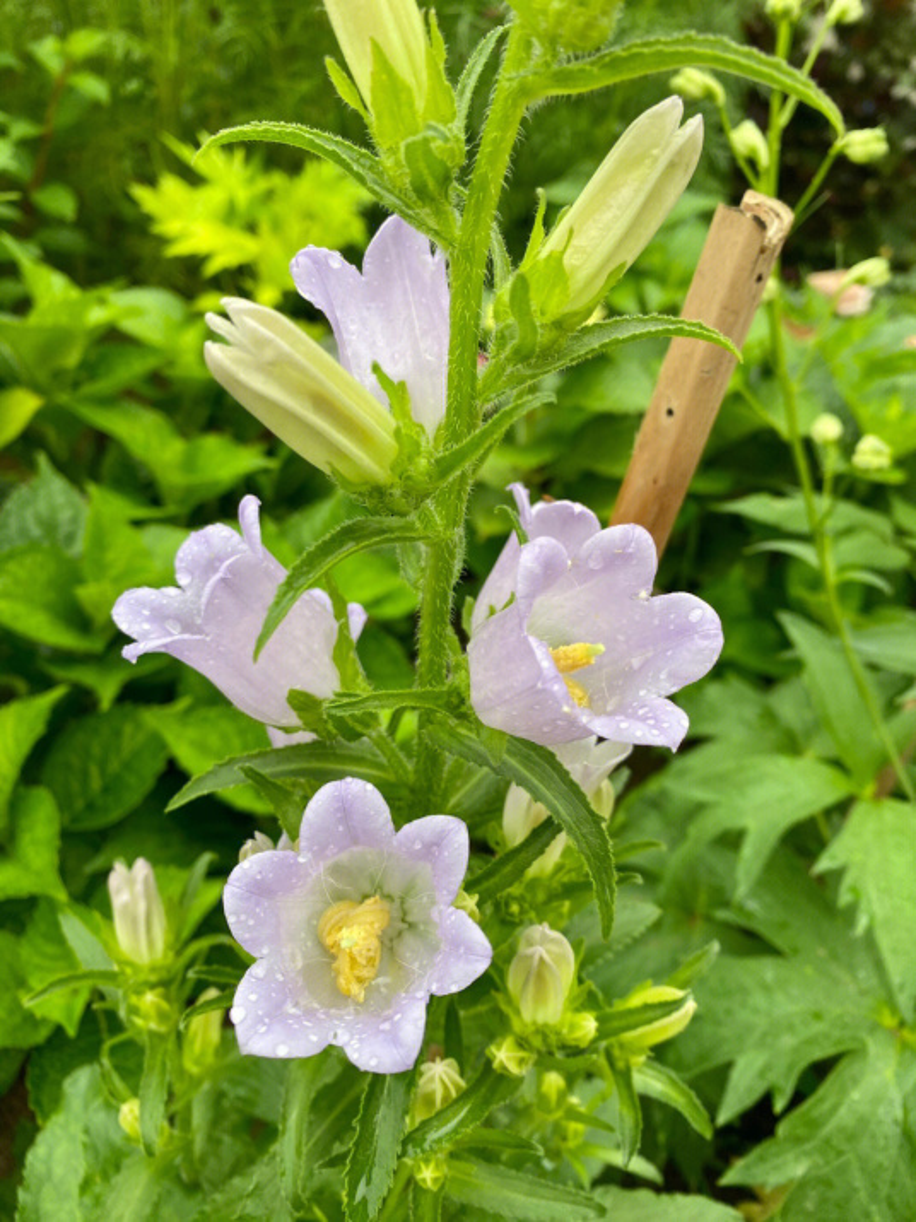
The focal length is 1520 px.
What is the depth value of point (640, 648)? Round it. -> 0.34 meters
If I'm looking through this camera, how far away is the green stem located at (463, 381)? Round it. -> 0.32 meters
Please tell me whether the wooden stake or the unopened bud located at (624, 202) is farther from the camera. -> The wooden stake
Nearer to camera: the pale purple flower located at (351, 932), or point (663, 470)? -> The pale purple flower located at (351, 932)
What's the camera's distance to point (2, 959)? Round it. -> 0.53 meters
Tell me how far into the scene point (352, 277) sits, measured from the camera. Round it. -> 0.34 meters
